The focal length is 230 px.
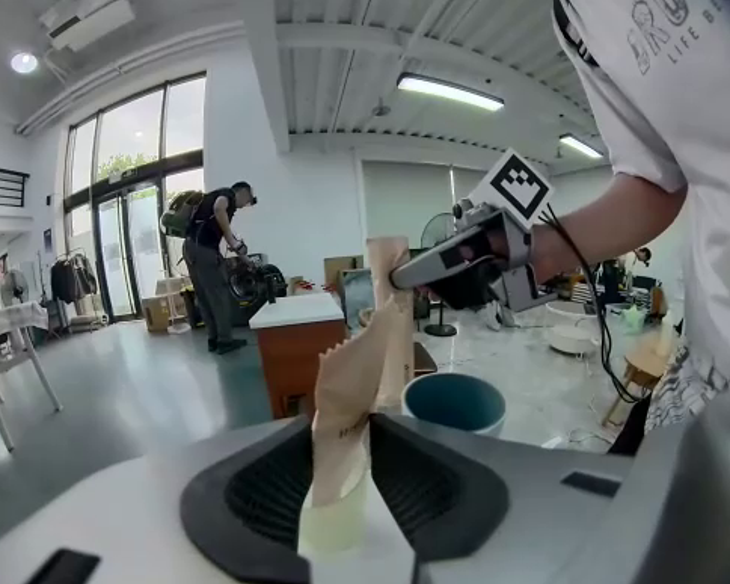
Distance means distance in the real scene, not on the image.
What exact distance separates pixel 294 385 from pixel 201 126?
4.105m

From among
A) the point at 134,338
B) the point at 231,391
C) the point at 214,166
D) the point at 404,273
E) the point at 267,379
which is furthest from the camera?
the point at 214,166

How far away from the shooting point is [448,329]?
2.713 metres

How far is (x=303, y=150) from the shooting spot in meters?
2.961

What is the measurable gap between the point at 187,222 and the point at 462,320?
3356 millimetres

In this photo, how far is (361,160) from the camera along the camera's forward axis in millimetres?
3224

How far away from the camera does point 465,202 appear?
0.262m

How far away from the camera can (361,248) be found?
341.0 centimetres

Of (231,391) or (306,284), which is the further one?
(306,284)

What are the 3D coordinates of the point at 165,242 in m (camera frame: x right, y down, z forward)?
(-3.027, -0.826, 2.691)

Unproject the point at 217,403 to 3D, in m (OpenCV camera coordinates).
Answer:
(-0.801, 0.616, 1.009)

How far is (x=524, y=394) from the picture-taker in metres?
1.439

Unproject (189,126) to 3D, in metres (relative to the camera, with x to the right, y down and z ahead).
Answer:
(-2.660, -2.710, 2.527)

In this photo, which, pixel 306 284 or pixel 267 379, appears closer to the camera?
pixel 267 379

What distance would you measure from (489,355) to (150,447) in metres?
2.611

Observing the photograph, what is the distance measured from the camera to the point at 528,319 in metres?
2.947

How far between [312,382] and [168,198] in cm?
376.2

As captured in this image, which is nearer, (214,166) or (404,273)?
(404,273)

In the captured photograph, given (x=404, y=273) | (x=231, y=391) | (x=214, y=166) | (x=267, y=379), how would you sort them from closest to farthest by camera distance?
(x=404, y=273) → (x=267, y=379) → (x=231, y=391) → (x=214, y=166)

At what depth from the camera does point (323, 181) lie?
3121 millimetres

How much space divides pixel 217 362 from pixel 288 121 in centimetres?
296.5

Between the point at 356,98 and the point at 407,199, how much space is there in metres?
1.708

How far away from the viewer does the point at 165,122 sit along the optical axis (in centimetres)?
238.0
